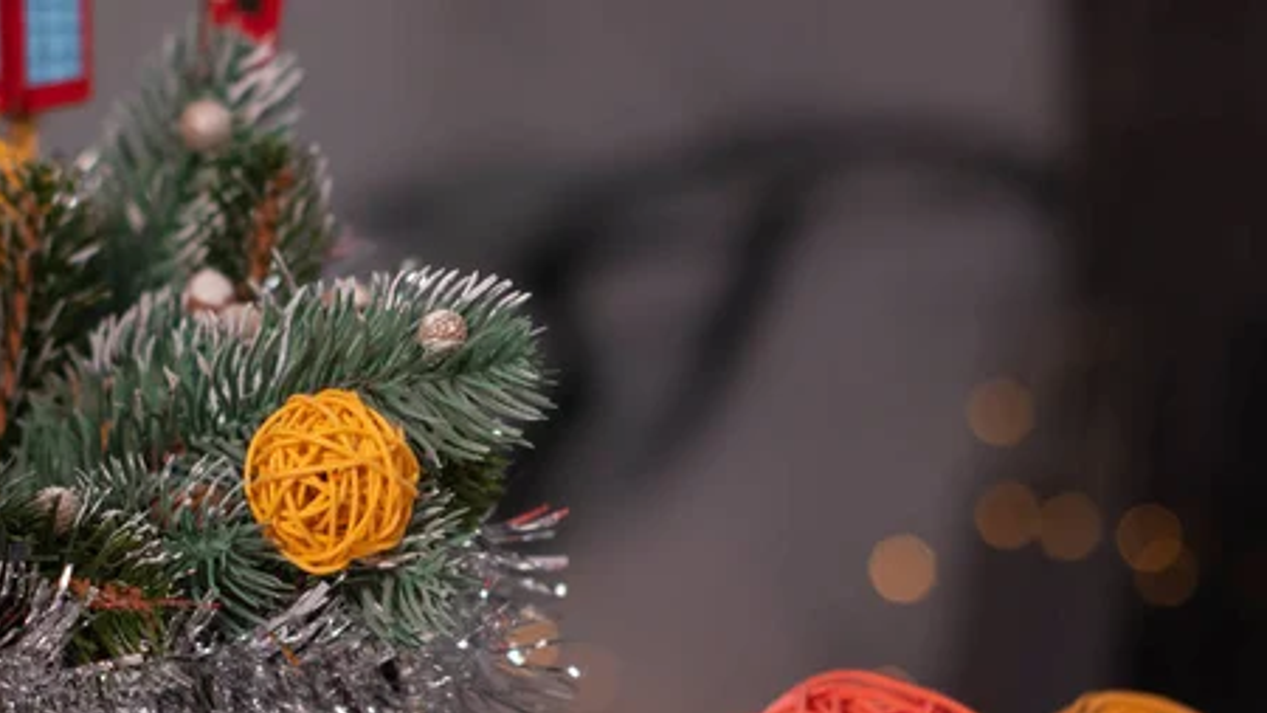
Question: Distance of the christmas tree branch at (9, 305) from the lens in centimeters? Digits only.
Answer: 55.8

Question: Distance of the fir branch at (243, 381) from the lens in centimeters? Digits only.
Answer: 50.0

Question: Distance of pixel (125, 424) from the lens in centimeters? Digits only.
Answer: 51.7

Question: Distance of pixel (373, 641) from the lens in centimeters? Digits only.
Answer: 49.9

Question: Distance of pixel (232, 511) from the lens in centimeters? Digits only.
Answer: 49.0

Question: Distance of pixel (297, 463) from the lens in centimeters? Digits only.
Answer: 47.5

Question: Not the pixel distance, the real one: how far is the christmas tree branch at (9, 305) from the fir branch at (243, 381) in centimeters? Digits only.
Answer: 7.9

Question: What's the straight distance from pixel (125, 424) over to pixel (297, 463) in centimeters? Digits only.
Answer: 5.4

